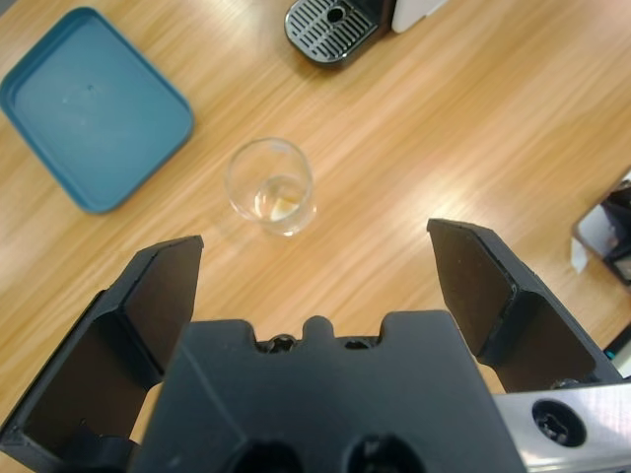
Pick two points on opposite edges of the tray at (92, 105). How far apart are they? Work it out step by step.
True size ≈ 16.9 cm
Edge pixels: (42, 161), (144, 58)
Size in pixels = √((144 - 42)² + (161 - 58)²) = 145 px
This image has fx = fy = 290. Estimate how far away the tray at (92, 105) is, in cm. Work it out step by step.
Depth = focal length · true size / size in pixels = 290 · 16.9 / 145 = 33.8 cm
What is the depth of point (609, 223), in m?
0.29
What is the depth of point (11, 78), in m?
0.34
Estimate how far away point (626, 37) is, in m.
0.31
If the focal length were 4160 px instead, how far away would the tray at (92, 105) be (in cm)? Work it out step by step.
Depth = focal length · true size / size in pixels = 4160 · 16.9 / 145 = 484.9 cm
